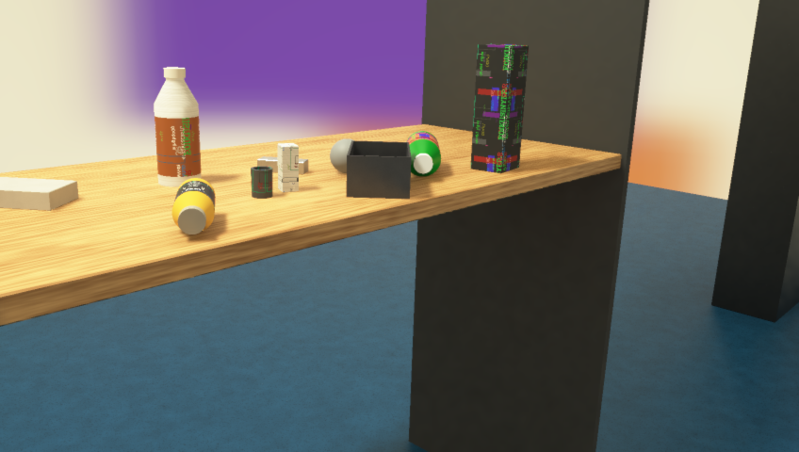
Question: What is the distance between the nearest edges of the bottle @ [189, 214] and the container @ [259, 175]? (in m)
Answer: around 0.097 metres

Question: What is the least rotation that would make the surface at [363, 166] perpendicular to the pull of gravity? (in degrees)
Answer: around 90°

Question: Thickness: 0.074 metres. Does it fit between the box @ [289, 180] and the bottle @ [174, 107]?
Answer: yes

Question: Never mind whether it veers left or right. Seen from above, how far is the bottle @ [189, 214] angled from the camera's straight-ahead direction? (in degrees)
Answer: around 13°

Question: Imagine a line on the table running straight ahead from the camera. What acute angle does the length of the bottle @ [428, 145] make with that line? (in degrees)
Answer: around 1°

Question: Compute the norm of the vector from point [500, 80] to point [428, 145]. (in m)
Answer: around 0.169 metres

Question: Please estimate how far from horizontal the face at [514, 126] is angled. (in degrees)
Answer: around 90°

